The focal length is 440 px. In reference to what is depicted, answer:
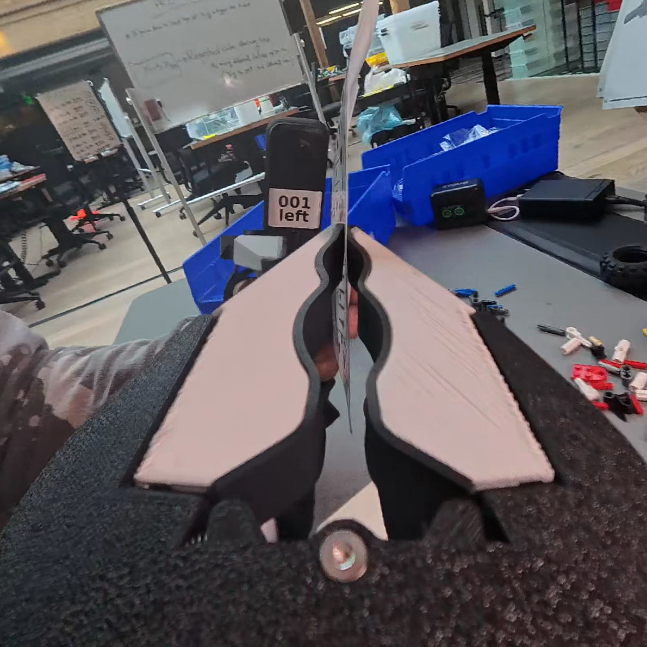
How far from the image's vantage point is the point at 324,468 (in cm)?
35.5

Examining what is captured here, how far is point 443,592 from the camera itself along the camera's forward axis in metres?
0.052

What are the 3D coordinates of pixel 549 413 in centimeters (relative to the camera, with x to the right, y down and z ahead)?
(3.9, 1.5, 7.4)

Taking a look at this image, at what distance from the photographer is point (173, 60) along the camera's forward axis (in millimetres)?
2200

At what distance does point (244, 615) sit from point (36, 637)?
0.070 feet

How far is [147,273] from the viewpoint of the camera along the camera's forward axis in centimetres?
342.1

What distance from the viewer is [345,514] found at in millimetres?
312

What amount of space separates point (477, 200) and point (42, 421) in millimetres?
553

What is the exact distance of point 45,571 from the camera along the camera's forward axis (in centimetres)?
6.0

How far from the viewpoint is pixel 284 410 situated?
0.077m

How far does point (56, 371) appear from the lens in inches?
15.47

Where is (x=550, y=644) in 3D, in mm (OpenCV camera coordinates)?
(24, 32, 48)

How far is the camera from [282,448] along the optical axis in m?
0.071

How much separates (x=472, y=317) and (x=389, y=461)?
1.49 inches

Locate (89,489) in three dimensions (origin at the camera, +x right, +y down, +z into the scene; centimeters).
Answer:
(-3.3, 2.3, 6.8)

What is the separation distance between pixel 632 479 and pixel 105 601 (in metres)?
0.070
